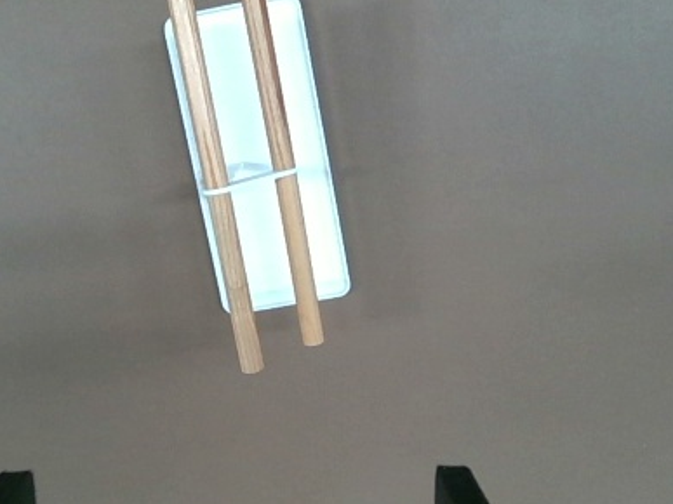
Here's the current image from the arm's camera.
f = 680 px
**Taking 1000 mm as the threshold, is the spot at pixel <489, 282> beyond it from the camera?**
no

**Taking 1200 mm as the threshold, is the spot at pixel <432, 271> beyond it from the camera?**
no

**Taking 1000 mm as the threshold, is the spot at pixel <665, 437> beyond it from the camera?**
no

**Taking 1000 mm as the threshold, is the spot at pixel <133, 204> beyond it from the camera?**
no

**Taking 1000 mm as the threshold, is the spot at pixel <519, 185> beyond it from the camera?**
no

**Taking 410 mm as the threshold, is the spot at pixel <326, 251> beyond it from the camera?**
yes

